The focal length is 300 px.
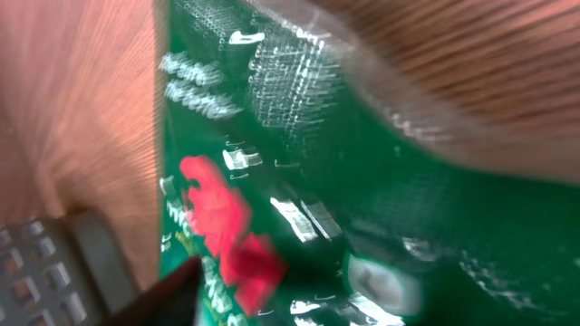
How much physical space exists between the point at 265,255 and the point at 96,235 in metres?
0.269

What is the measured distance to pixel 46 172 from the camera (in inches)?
17.76

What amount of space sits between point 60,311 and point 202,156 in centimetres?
24.4

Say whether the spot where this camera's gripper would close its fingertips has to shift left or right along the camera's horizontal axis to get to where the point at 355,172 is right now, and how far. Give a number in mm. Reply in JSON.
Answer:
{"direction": "right", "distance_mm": 19}

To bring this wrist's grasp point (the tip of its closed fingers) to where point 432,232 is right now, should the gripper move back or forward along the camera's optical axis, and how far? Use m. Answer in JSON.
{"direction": "back", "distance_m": 0.027}

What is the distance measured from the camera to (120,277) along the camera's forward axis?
295 mm

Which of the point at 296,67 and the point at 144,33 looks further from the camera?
the point at 144,33

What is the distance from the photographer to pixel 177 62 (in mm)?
122

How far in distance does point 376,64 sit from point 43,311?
0.321 m

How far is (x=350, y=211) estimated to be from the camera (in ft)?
0.265

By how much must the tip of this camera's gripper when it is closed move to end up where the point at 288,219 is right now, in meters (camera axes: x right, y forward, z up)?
(0.001, -0.001, 0.016)

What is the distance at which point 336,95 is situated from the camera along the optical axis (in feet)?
0.261

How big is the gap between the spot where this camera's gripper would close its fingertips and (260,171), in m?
0.033

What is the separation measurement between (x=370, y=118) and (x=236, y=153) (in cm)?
5.1

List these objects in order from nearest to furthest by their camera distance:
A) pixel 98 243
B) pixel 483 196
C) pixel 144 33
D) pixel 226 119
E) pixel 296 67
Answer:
pixel 483 196, pixel 296 67, pixel 226 119, pixel 144 33, pixel 98 243

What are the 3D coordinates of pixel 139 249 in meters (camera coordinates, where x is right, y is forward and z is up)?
(-0.131, 0.258, -0.077)

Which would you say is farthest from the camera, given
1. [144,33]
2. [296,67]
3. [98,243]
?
[98,243]

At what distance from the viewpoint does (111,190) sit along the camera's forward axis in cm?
26.3

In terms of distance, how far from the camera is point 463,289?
0.062 metres

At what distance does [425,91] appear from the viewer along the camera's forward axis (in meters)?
0.073

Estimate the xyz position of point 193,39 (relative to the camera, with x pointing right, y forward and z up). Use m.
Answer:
(-0.035, 0.110, 0.046)

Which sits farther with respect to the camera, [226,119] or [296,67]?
[226,119]

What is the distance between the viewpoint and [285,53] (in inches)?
3.34

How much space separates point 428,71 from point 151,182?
18.4 cm

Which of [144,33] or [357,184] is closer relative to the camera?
[357,184]

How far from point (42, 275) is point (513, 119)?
1.107ft

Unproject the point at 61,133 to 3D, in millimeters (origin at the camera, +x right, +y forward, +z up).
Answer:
(-252, 324, 32)
